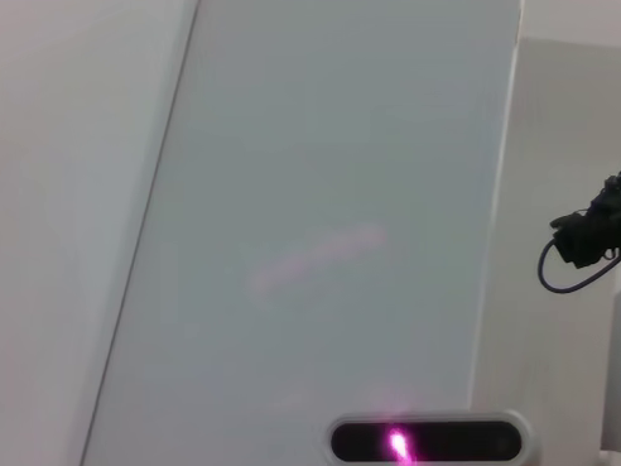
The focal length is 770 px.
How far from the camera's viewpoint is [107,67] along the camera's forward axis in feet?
2.426

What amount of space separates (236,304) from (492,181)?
313mm

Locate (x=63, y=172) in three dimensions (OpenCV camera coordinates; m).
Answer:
(-0.221, -0.054, 0.685)

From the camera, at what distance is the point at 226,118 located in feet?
2.922

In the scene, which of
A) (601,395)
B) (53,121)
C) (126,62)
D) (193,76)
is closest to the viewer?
(53,121)

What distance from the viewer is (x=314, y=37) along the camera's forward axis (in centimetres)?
90.9

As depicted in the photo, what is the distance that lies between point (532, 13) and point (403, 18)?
4.618 feet

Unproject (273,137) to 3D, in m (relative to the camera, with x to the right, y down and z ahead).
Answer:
(-0.043, -0.111, 0.881)

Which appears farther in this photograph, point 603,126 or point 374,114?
point 603,126

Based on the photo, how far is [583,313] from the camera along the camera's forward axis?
6.419 ft

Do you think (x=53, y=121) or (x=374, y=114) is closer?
(x=53, y=121)

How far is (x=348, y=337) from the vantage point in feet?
2.683

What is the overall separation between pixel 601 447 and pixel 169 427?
64.01 inches

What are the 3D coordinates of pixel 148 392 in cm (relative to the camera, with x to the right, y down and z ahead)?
(-17.2, 16.9, 81.8)

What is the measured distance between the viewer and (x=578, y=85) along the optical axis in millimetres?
2105

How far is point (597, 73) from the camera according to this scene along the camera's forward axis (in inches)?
83.04

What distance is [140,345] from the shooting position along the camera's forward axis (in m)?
0.831

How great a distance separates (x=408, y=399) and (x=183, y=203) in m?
0.327

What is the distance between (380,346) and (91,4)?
0.442 metres

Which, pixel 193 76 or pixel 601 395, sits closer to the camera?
pixel 193 76

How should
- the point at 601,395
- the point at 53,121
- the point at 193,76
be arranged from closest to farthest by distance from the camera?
1. the point at 53,121
2. the point at 193,76
3. the point at 601,395

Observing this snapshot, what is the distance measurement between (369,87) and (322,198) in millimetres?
144

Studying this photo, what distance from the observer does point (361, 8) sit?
914 mm
